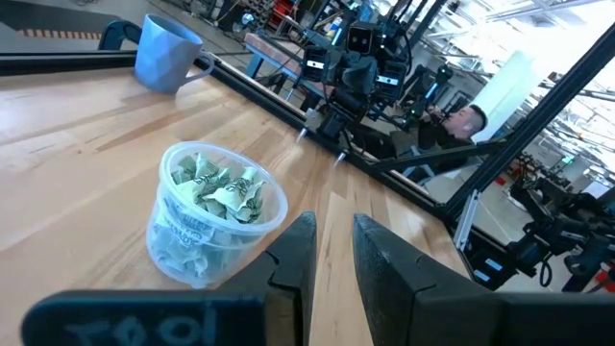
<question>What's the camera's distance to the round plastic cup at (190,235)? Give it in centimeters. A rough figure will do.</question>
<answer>21 cm.</answer>
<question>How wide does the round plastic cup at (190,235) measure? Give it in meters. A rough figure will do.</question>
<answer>The round plastic cup at (190,235): about 0.08 m.</answer>
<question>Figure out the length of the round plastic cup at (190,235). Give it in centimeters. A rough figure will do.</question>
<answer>Around 12 cm long.</answer>
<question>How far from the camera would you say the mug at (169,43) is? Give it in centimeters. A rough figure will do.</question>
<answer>The camera is 47 cm from the mug at (169,43).</answer>
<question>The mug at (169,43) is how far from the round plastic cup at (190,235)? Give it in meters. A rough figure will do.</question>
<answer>I get 0.38 m.</answer>
